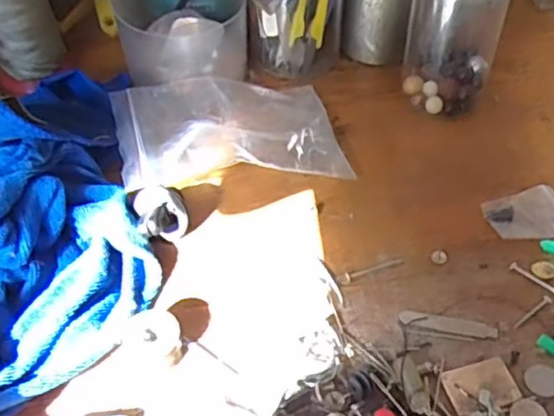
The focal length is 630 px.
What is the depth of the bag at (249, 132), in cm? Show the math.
Edge pixels: (117, 138), (332, 127)
Real size ≈ 14.9 cm
Size in pixels = √((332 − 117)² + (138 − 127)²) = 215 px
Depth = focal length × real size / size in pixels = 630 × 14.9 / 215 = 43.7 cm
